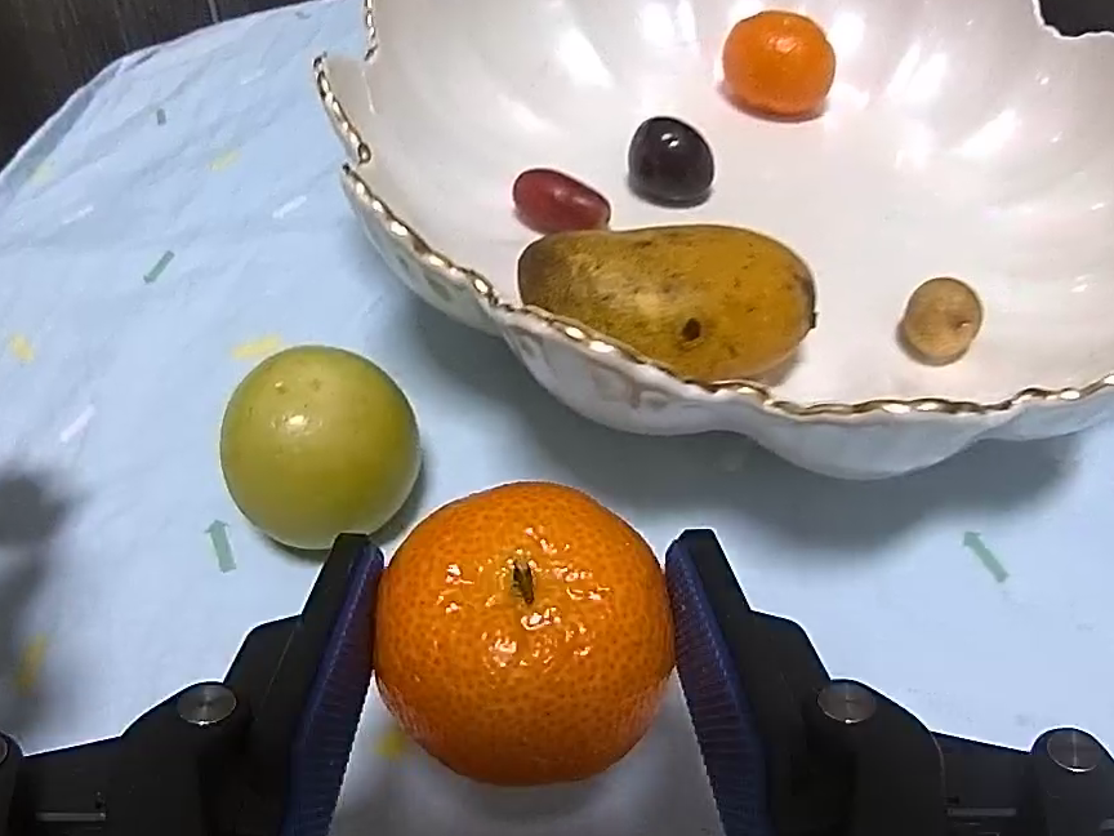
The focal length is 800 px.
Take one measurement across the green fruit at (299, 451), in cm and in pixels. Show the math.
Physical size ≈ 4.5 cm
Endpoints: (223, 478), (413, 411)
Size in pixels = √((413 − 223)² + (478 − 411)²) = 201 px
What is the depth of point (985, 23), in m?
0.27
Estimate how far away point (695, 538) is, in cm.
11.2
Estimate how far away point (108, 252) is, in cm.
26.7
